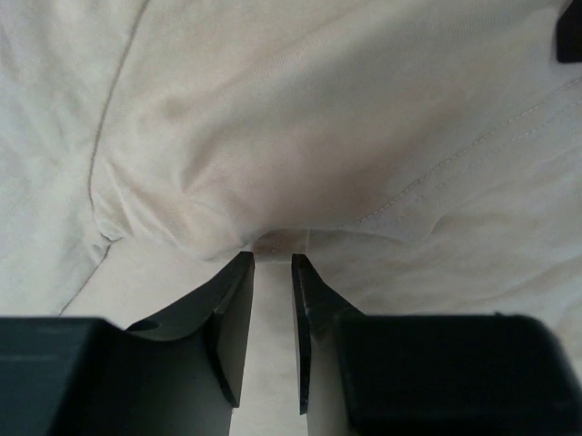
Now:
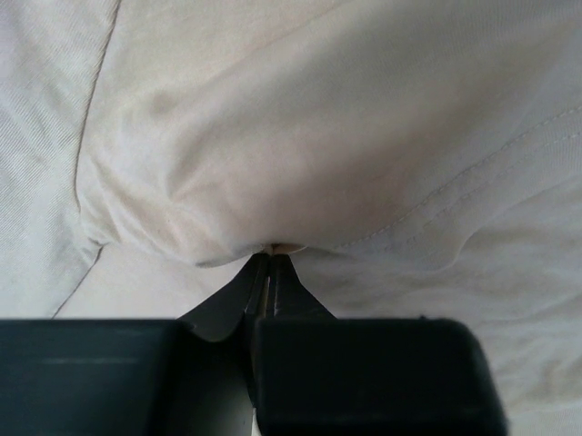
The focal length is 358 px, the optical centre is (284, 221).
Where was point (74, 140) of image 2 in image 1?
[90, 143]
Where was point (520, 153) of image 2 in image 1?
[486, 145]
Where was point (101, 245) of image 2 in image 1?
[111, 242]
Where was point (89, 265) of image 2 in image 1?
[97, 263]
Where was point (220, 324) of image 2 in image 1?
on the gripper
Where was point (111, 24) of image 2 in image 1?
[129, 38]
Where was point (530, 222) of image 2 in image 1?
[498, 206]
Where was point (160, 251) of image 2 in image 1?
[169, 242]
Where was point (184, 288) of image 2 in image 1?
[188, 281]
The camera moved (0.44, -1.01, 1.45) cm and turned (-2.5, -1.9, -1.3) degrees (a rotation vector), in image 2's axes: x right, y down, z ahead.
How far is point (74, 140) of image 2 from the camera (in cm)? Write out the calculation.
In image 1: (90, 143)
Lens distortion: small
With the camera's turn undone = (90, 143) rotated by (2.5, 1.9, 1.3) degrees = (105, 124)
Disparity in x = 105 − 74 = 31 px
Pixels from centre = 105 − 284 = -179 px
Depth = (focal length × move right − pixels from centre × move ahead) ÷ disparity = (358 × 0.44 − (-179) × 1.45) ÷ 31 = (157.52 − (-259.55)) ÷ 31 = 417.07 ÷ 31 = 13.5 cm
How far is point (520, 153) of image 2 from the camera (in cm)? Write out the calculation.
In image 1: (486, 145)
Lens distortion: small
With the camera's turn undone = (486, 145) rotated by (2.5, 1.9, 1.3) degrees = (506, 132)
Disparity in y = 132 − 153 = -21 px
Pixels from centre = 132 − 221 = -89 px
Depth = (focal length × move down − pixels from centre × move ahead) ÷ disparity = (358 × (-1.01) − (-89) × 1.45) ÷ (-21) = (-361.58 − (-129.05)) ÷ (-21) = -232.53 ÷ (-21) = 11.1 cm
